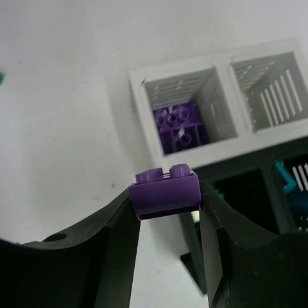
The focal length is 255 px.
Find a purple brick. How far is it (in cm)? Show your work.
Location: (165, 192)
Edges: (129, 197), (199, 185)
Size in pixels = sqrt((199 - 129)^2 + (197 - 185)^2) = 71 px
Real size: about 3.2 cm
Distance from the camera = focal length * real size / size in pixels = 255 * 3.2 / 71 = 11.5 cm
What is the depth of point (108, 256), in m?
0.076
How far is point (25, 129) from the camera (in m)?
0.341
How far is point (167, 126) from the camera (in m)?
0.314
